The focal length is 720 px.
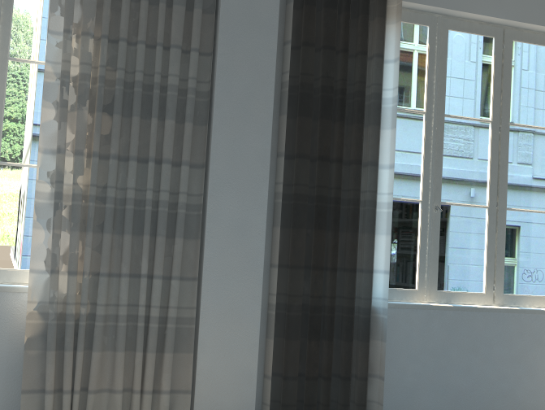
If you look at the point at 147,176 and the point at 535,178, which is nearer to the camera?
the point at 147,176

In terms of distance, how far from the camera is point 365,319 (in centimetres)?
453

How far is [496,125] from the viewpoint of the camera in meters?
5.21

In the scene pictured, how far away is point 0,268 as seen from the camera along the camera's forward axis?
157 inches

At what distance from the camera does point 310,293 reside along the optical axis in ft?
14.5

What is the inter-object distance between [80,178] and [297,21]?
66.8 inches

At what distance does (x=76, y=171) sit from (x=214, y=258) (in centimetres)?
94

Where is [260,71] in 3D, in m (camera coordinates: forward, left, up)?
(4.34, 0.07, 0.80)

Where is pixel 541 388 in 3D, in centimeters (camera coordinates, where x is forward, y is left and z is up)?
(514, -185, -126)

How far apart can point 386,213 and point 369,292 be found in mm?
524

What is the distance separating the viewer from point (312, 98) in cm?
445

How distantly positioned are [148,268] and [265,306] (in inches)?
30.9

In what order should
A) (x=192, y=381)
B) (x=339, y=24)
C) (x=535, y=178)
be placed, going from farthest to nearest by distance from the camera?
(x=535, y=178) → (x=339, y=24) → (x=192, y=381)

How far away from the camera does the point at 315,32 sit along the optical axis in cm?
447

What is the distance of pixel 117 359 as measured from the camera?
3.99 meters

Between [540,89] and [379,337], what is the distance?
221 cm

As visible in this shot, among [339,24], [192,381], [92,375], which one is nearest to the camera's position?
[92,375]

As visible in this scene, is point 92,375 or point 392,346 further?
point 392,346

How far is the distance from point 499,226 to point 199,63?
242 cm

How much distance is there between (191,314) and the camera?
4.16 meters

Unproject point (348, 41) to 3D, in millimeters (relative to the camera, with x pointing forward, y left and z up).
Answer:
(4553, -477, 1024)

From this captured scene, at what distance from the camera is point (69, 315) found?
153 inches

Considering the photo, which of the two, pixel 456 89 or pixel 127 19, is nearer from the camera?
pixel 127 19
